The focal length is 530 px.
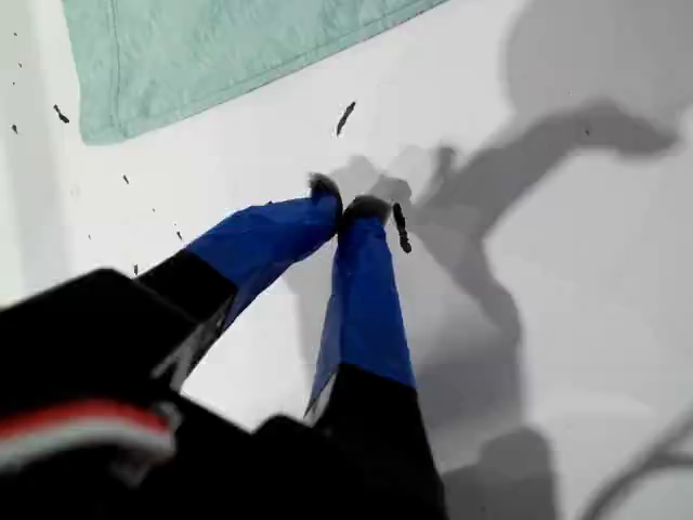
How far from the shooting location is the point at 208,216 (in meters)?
0.209

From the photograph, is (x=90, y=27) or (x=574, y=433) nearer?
(x=574, y=433)

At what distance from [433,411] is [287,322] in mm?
66

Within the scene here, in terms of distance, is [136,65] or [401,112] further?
[136,65]

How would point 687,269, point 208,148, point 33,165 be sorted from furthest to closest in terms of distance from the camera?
point 33,165 → point 208,148 → point 687,269

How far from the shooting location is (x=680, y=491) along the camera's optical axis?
141mm

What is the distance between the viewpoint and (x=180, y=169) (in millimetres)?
211

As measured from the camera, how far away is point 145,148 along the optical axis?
21.9 cm

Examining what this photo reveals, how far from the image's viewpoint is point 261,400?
227 mm

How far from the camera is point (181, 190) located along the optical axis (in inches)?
8.41

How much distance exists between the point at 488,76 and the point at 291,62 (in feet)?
0.216

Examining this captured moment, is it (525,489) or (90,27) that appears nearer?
(525,489)

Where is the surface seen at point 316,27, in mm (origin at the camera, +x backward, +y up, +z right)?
(-164, 72, -8)

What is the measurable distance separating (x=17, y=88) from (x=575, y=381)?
273mm

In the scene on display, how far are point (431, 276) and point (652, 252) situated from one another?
6.0cm

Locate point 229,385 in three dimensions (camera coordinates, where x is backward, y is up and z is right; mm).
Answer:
(-234, -55, -50)

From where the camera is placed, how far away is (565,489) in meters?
0.162

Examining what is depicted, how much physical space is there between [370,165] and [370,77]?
0.084 ft

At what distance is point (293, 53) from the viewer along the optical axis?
17.1 centimetres

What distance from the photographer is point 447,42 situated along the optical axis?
14.4 centimetres

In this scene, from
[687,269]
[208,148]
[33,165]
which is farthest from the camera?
[33,165]

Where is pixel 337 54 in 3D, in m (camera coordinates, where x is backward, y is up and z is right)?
(-0.165, 0.064, -0.002)
